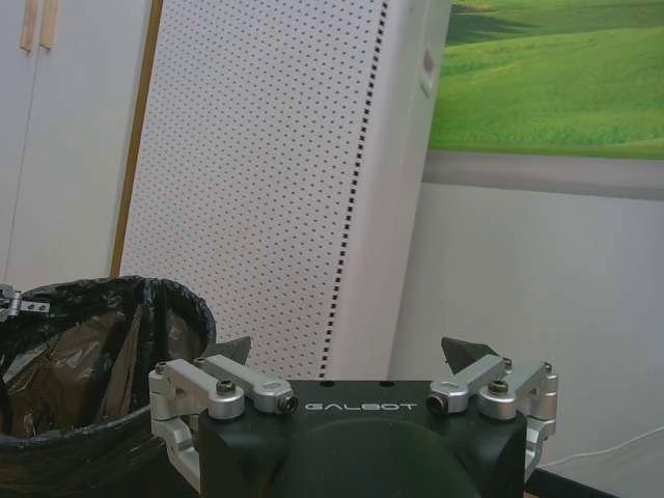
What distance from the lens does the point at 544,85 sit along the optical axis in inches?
36.47

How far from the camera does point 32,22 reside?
102.7 centimetres

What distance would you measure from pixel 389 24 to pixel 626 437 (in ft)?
3.032

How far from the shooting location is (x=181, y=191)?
785 millimetres

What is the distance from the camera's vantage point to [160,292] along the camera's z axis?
1.519ft

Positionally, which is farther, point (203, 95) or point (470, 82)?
point (470, 82)

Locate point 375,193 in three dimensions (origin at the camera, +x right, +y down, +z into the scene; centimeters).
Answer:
(7.6, -9.3, 63.0)

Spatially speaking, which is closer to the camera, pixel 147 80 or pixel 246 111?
pixel 246 111

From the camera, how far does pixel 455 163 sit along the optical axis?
1013mm

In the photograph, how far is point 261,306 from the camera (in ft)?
2.228

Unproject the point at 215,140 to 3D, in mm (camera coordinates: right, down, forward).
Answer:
(-205, -209, 749)

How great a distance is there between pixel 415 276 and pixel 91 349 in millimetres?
777

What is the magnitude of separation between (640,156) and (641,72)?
0.587 feet

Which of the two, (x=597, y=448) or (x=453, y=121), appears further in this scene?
(x=453, y=121)

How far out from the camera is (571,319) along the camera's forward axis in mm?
883

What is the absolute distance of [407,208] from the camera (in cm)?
78.3

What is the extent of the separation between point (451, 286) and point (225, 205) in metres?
0.591

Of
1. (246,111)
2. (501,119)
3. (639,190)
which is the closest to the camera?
(246,111)

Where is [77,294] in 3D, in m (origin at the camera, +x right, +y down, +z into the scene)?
(-0.275, 0.045, 0.445)

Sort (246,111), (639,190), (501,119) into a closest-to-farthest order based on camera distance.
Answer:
1. (246,111)
2. (639,190)
3. (501,119)

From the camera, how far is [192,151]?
0.775 metres

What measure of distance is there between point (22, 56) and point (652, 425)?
5.616ft

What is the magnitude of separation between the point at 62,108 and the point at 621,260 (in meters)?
1.317
